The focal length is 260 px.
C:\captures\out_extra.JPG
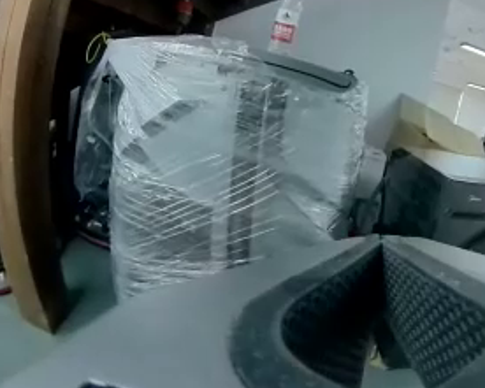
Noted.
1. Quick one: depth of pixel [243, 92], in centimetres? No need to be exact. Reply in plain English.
About 57cm.
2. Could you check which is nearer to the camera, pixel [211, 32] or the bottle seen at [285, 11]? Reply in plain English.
The bottle seen at [285, 11] is closest.
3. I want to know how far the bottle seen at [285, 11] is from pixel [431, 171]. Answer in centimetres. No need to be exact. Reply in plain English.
67cm or so.
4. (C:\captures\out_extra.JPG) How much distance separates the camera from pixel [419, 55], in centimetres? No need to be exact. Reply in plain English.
I'd estimate 151cm.
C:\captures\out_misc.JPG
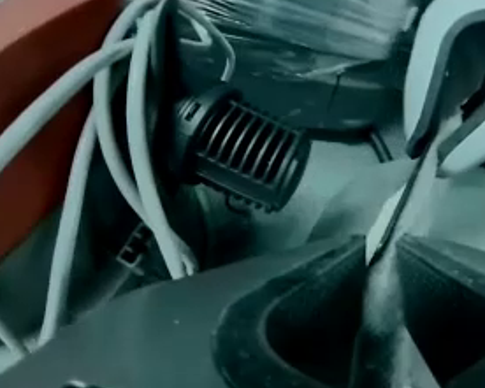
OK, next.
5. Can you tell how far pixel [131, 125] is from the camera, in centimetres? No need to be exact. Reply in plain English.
11cm, roughly.
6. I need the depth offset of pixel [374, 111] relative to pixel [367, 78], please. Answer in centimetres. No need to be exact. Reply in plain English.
8cm more distance.
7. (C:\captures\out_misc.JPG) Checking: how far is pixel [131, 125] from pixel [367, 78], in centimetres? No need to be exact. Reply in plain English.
Estimated: 46cm.
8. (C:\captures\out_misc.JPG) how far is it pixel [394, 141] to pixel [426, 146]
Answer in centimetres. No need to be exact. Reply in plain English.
Around 53cm.
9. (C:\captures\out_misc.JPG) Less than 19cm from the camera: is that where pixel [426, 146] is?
yes
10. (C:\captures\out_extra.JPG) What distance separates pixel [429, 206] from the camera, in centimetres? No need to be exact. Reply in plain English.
About 71cm.
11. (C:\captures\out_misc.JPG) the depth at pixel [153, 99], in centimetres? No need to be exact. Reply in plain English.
Pixel [153, 99] sits about 12cm away.
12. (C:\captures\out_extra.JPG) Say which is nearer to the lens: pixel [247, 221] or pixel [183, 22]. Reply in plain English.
Should be pixel [247, 221].
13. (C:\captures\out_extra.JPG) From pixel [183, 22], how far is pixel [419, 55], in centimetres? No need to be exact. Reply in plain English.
My estimate is 168cm.
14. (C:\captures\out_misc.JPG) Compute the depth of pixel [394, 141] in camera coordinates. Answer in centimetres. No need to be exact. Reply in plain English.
57cm.
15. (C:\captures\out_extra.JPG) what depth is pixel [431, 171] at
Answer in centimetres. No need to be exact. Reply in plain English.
About 71cm.
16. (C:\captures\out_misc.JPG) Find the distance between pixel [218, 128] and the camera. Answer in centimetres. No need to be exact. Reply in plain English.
Maybe 13cm.
